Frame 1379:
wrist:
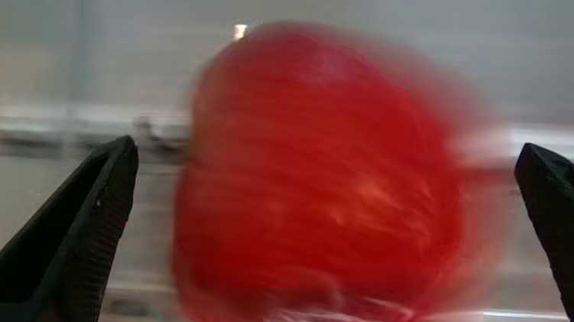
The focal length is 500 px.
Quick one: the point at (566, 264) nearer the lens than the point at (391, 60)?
yes
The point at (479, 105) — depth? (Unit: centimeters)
roughly 19.1 cm
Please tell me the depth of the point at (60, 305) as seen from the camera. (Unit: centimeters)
roughly 7.8 cm
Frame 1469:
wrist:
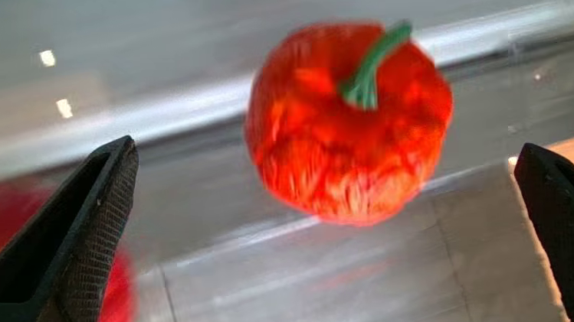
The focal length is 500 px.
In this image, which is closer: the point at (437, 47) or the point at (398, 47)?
the point at (398, 47)
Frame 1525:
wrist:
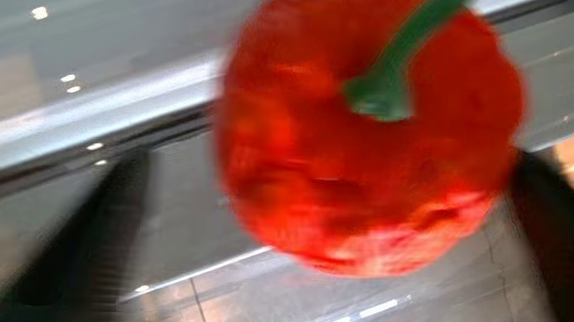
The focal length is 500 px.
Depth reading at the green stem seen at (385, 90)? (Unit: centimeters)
roughly 9.8 cm
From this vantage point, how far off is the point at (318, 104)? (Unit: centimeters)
roughly 10.4 cm
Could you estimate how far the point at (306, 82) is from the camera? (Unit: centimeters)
roughly 10.3 cm
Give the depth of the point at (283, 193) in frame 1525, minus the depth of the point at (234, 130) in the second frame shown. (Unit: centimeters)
-15.2 cm
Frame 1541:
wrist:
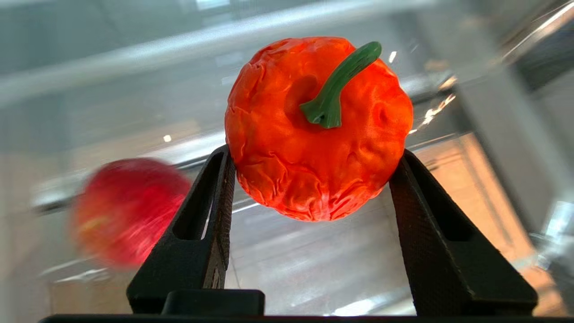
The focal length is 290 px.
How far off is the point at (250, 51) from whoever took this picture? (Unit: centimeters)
roughly 31.1 cm
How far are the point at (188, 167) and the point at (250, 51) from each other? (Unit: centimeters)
roughly 14.0 cm
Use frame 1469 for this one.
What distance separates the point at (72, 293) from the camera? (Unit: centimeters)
roughly 8.4 cm
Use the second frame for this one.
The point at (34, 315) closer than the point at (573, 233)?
yes
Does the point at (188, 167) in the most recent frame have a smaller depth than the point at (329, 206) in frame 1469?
no
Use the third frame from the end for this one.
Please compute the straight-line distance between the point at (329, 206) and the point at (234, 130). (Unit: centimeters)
roughly 10.2 cm
